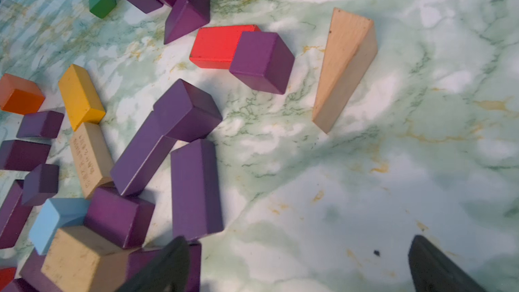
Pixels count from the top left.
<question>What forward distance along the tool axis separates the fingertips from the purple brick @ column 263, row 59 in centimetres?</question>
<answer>About 7.8 cm.</answer>
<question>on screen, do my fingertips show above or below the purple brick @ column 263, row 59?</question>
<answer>Below.</answer>
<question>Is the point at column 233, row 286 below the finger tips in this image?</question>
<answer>Yes.</answer>
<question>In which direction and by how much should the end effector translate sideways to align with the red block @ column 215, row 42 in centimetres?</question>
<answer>Left 6.3 cm.</answer>
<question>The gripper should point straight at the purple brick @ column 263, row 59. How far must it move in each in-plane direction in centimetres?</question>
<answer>Left 1.9 cm; up 5.6 cm.</answer>
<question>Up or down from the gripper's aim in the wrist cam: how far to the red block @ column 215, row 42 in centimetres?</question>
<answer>Up 5.8 cm.</answer>
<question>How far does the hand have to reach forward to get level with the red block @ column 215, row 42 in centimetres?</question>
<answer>About 12.5 cm.</answer>
